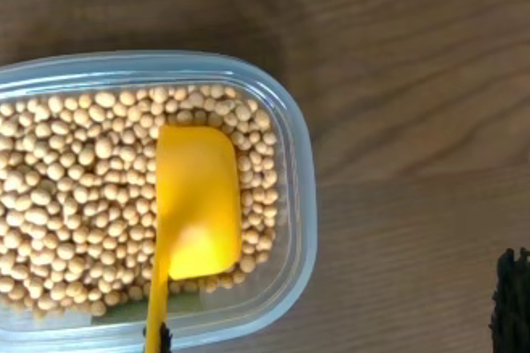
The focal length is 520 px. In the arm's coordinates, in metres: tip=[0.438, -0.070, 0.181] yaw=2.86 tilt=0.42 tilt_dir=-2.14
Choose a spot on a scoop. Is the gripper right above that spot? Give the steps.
Scoop: at (195, 171)
Spot straight below the gripper: (179, 216)
Error right in the picture ~ 0.007 m
Error up in the picture ~ 0.018 m
Picture right, in the arm's axes = (cos(yaw), sin(yaw)) = (cos(2.86), sin(2.86)) = (-0.961, 0.278)
Picture up, in the arm's axes = (-sin(yaw), cos(yaw)) = (-0.278, -0.961)
Move = error right * picture right + error up * picture up = 0.007 * (-0.961, 0.278) + 0.018 * (-0.278, -0.961) = (-0.012, -0.015) m
Goal = tip + move = (0.438, -0.070) + (-0.012, -0.015) = (0.426, -0.085) m
Distance to move = sqrt((-0.012)**2 + (-0.015)**2) = 0.019 m
Lined up (within 0.02 m)? 0.019 < 0.02, so yes
